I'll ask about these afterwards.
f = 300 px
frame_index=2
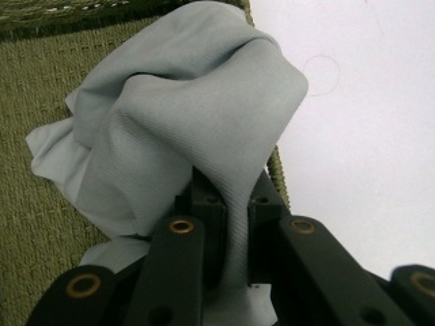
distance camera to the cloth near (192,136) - 0.093 meters
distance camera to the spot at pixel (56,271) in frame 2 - 0.269 meters
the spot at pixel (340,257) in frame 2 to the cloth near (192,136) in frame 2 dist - 0.053 meters
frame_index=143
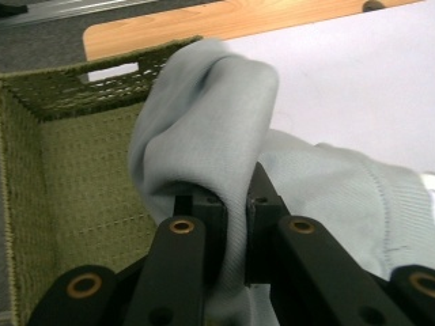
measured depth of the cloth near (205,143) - 0.091 meters
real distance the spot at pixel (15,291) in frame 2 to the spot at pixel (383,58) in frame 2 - 0.457 meters
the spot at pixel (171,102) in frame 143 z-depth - 0.111 meters
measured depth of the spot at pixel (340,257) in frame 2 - 0.064 meters
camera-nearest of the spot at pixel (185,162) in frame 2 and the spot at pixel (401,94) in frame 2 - The spot at pixel (185,162) in frame 2
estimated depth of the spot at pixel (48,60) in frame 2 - 0.278 meters
